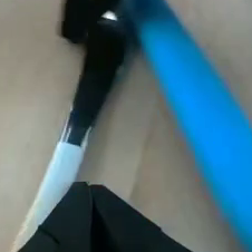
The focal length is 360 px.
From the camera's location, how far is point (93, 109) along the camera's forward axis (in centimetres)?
12.9

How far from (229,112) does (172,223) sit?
4.4 centimetres

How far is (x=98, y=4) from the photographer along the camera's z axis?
0.443 ft

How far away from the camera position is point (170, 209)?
0.123 meters

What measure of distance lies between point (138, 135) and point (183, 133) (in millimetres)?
17

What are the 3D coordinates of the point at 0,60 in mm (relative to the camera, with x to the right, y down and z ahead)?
(-47, -25, 131)

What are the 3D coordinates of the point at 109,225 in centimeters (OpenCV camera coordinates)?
(-0.4, 2.2, 7.8)

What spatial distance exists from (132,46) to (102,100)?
0.031m

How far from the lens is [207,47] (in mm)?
159

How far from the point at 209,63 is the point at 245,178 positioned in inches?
1.78

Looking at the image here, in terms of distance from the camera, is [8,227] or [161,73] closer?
[8,227]

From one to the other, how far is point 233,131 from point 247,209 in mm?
26

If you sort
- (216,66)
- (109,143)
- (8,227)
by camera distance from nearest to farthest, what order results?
(8,227), (109,143), (216,66)

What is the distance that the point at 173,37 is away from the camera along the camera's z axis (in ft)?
0.475

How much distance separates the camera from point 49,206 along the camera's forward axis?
10.8 centimetres

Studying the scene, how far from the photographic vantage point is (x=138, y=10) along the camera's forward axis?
0.147 meters

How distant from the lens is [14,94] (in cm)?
12.6

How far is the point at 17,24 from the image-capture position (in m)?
0.140

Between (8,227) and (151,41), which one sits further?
(151,41)

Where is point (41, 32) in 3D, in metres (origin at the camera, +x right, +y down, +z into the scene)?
(-0.034, -0.037, 0.141)

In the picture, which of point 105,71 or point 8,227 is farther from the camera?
point 105,71

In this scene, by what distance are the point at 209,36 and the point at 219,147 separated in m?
0.057

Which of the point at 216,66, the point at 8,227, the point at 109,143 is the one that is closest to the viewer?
the point at 8,227
